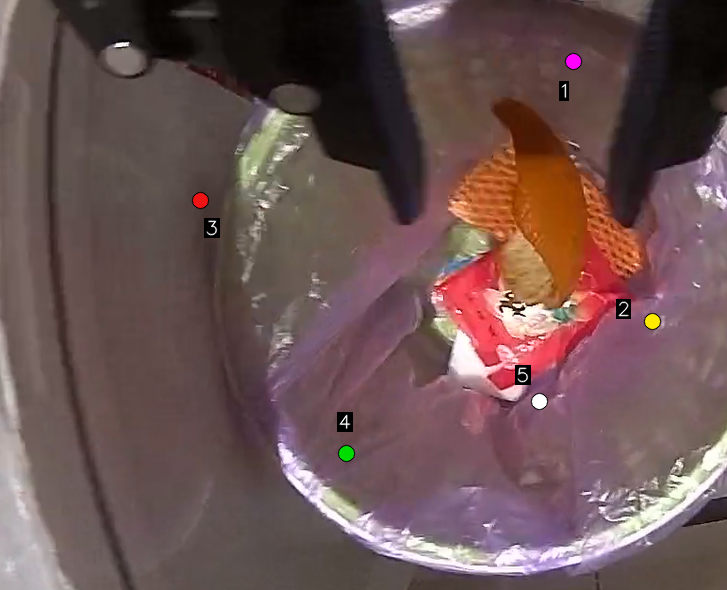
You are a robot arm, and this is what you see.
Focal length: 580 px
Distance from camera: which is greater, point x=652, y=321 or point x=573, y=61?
point x=652, y=321
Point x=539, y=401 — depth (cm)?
about 36 centimeters
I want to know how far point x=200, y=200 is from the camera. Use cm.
about 28 centimeters
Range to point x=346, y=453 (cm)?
about 28 centimeters
